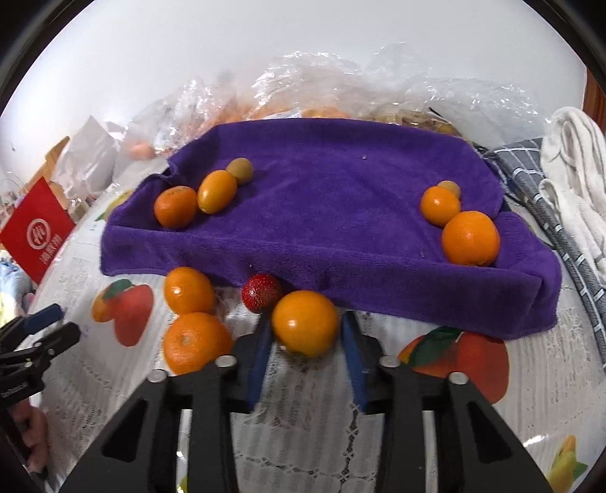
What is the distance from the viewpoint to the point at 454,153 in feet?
0.685

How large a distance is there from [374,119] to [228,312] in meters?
0.292

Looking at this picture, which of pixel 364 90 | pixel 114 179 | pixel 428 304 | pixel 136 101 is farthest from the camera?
pixel 136 101

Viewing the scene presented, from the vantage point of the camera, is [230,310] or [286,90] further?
[286,90]

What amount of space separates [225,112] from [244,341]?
327 millimetres

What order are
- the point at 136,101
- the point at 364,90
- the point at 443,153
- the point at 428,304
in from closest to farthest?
the point at 428,304, the point at 443,153, the point at 364,90, the point at 136,101

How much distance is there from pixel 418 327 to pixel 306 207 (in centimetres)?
12.3

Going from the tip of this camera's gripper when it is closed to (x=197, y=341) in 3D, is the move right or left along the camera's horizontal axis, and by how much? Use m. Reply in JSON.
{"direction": "left", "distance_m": 0.054}

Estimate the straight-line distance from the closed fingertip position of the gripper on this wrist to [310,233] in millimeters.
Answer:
67

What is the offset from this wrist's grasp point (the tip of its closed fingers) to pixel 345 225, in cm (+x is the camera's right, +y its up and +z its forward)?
(2.7, 6.0, 4.1)

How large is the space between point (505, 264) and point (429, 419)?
0.372 ft

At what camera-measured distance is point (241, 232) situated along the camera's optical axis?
17.4 cm

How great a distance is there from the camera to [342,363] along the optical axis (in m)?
0.114

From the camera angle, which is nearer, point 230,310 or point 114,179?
point 230,310

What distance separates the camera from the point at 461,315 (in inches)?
4.37

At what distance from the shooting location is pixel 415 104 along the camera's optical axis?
0.238m

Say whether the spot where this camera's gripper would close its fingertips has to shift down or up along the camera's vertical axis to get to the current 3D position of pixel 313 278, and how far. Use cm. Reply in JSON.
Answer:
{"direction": "up", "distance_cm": 2.6}

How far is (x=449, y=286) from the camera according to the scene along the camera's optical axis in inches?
4.13

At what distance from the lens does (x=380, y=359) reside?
0.078m

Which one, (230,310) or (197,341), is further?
(230,310)

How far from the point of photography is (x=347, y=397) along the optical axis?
0.336 ft

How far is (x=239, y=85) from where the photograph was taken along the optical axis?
320mm

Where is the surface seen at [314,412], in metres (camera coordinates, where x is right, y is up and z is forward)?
(0.004, -0.078, 0.098)

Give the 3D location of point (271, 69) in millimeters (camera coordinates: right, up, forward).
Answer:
(-55, 287, 266)

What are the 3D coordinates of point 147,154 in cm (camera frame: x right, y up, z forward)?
(-27.8, 18.0, 30.5)

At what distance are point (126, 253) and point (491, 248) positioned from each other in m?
0.268
